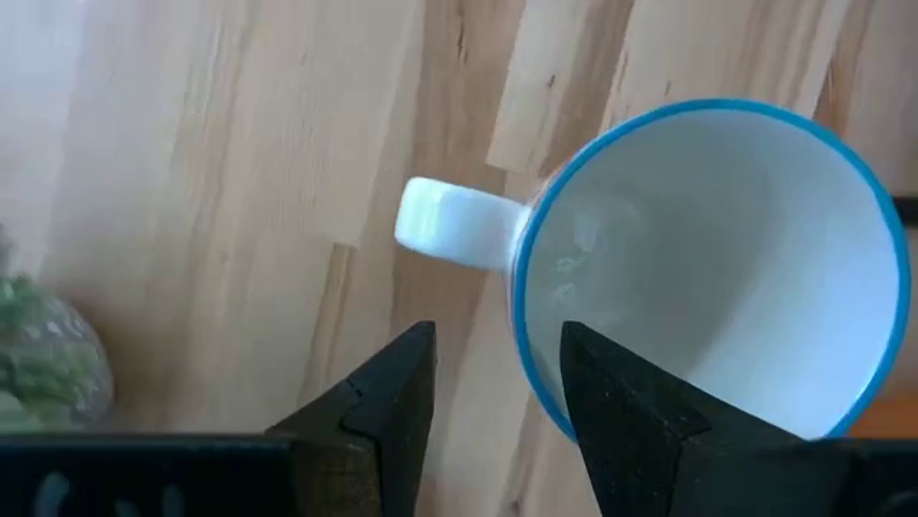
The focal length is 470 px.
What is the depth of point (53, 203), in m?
0.20
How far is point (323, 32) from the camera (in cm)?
19.3
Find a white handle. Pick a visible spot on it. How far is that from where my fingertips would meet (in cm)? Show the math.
Where the fingertips would meet: pixel (505, 343), depth ≈ 11.0 cm
White handle: pixel (461, 223), depth ≈ 10.5 cm
Ahead = object depth − fingertip depth = 10.5 − 11.0 = -0.5 cm
Right of the fingertips ≈ -1.0 cm
Down from the fingertips ≈ -2.8 cm
Total distance = √(ahead² + right² + down²) = √((-0.5)² + (-1.0)² + (-2.8)²) = 3.0 cm
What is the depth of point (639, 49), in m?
0.20
